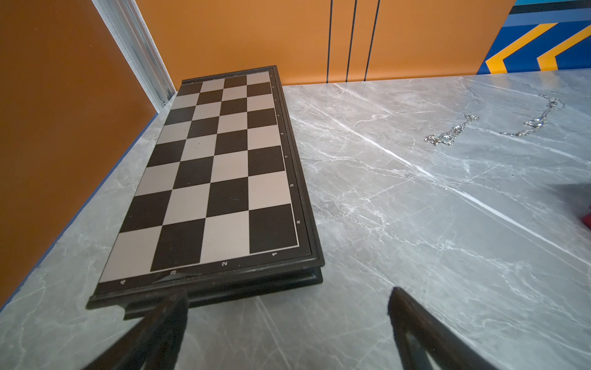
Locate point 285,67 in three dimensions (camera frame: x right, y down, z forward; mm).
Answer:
(-6, -205, 398)

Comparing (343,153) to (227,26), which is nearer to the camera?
(343,153)

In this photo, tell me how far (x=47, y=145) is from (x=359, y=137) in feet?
1.265

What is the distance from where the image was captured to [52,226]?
252 millimetres

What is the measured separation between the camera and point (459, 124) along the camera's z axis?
27.3 centimetres

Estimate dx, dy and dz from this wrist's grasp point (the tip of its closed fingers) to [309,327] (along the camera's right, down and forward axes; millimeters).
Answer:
(14, 47, 52)

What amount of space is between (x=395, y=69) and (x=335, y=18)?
0.471 feet

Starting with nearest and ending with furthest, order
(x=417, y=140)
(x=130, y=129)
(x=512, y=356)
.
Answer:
(x=512, y=356) → (x=417, y=140) → (x=130, y=129)

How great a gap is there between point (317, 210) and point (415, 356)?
134mm

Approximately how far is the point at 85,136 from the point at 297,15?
36.3 cm

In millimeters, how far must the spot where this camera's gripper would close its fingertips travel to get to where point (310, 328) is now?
72

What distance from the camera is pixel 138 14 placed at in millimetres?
348

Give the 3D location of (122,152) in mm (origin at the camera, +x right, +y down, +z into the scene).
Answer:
(-279, -45, 347)

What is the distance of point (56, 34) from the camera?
0.262 m

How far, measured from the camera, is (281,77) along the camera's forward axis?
0.413 meters

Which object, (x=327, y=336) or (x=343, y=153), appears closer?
(x=327, y=336)

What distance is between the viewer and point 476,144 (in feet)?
0.812

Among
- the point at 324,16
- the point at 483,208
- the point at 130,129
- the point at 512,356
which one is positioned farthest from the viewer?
the point at 130,129

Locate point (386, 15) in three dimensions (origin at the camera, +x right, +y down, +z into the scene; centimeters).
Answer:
(15.7, -25.0, 33.3)

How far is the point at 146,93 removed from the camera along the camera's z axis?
405 mm

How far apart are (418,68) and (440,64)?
0.128ft

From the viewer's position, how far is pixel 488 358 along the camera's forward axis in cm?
13.0

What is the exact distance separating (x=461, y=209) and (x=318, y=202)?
135mm

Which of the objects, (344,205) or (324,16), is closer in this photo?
(344,205)

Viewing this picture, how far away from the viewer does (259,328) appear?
150mm

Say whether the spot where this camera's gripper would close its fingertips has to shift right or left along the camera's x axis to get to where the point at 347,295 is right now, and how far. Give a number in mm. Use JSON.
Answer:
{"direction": "right", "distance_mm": 44}

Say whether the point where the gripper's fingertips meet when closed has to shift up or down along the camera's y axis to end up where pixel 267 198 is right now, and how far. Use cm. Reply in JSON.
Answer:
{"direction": "up", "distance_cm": 3.7}
